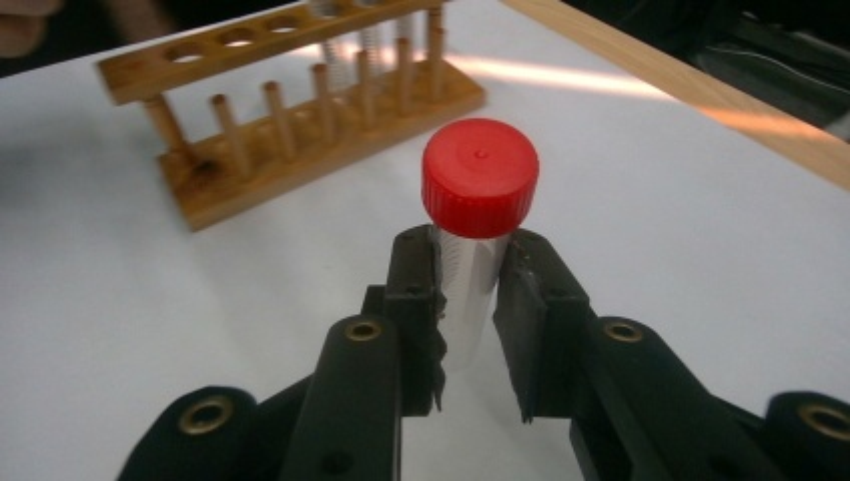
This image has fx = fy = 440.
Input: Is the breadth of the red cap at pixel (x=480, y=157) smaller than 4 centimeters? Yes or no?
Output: yes
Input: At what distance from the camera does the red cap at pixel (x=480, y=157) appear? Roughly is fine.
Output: 7 centimeters
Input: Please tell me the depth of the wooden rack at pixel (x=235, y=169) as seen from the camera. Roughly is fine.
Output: 29 centimeters
